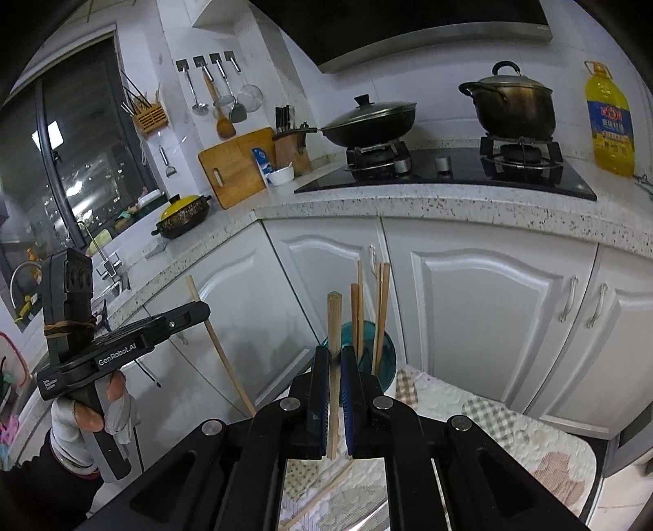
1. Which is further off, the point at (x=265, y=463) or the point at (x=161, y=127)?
The point at (x=161, y=127) is more distant.
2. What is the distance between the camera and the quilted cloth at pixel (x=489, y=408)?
Somewhere near 0.304 meters.
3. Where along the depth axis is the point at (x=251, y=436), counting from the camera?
About 0.061 meters.
